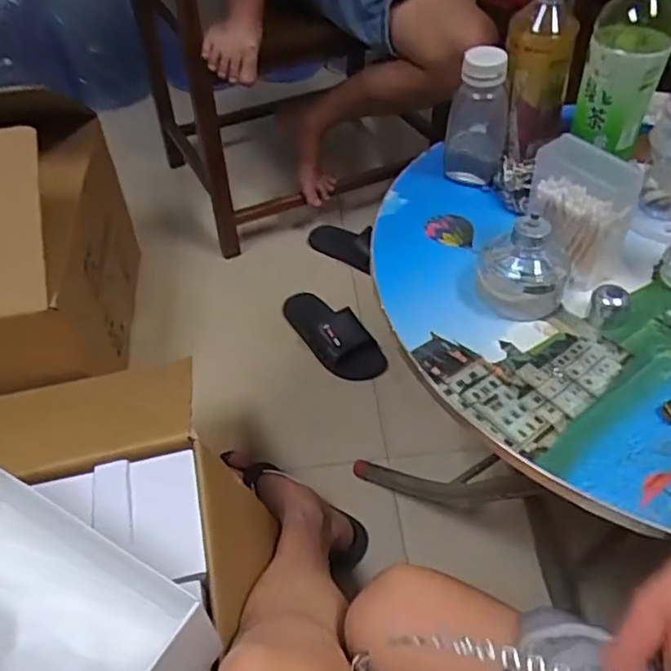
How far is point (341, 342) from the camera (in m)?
1.08
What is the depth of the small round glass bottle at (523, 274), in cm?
49.9
